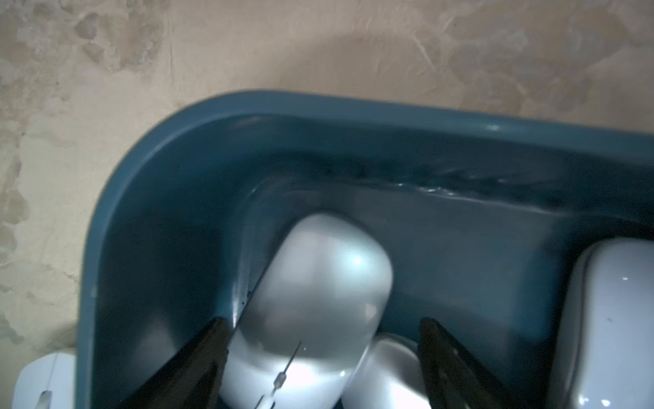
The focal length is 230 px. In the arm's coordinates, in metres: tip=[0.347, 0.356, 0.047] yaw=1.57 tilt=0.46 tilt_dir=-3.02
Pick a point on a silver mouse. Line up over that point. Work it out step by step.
Silver mouse: pixel (311, 283)
Going straight down, the gripper lands at: (325, 327)
Offset right in the image ≈ -0.007 m
Offset up in the image ≈ 0.018 m
Image right, in the arm's axes = (cos(yaw), sin(yaw)) = (cos(1.57), sin(1.57)) = (0.001, 1.000)
Image up, in the arm's axes = (-sin(yaw), cos(yaw)) = (-1.000, 0.001)
Move = offset right · image right + offset up · image up = -0.007 · (0.001, 1.000) + 0.018 · (-1.000, 0.001) = (-0.018, -0.007) m
Goal = tip + move = (0.347, 0.356) + (-0.018, -0.007) = (0.329, 0.349) m
Length of the move = √((-0.018)² + (-0.007)²) = 0.019 m
Lined up before the move (within 0.02 m)? 0.019 < 0.02, so yes
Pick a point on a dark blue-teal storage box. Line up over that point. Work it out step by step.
Dark blue-teal storage box: pixel (319, 106)
Going straight down, the gripper lands at: (325, 327)
Offset right in the image ≈ 0.000 m
Offset up in the image ≈ 0.073 m
Image right, in the arm's axes = (cos(yaw), sin(yaw)) = (cos(1.57), sin(1.57)) = (0.001, 1.000)
Image up, in the arm's axes = (-sin(yaw), cos(yaw)) = (-1.000, 0.001)
Move = offset right · image right + offset up · image up = 0.000 · (0.001, 1.000) + 0.073 · (-1.000, 0.001) = (-0.073, 0.000) m
Goal = tip + move = (0.347, 0.356) + (-0.073, 0.000) = (0.274, 0.356) m
Length of the move = √((-0.073)² + 0.000²) = 0.073 m
Lined up before the move (within 0.02 m)? 0.073 ≥ 0.02, so no
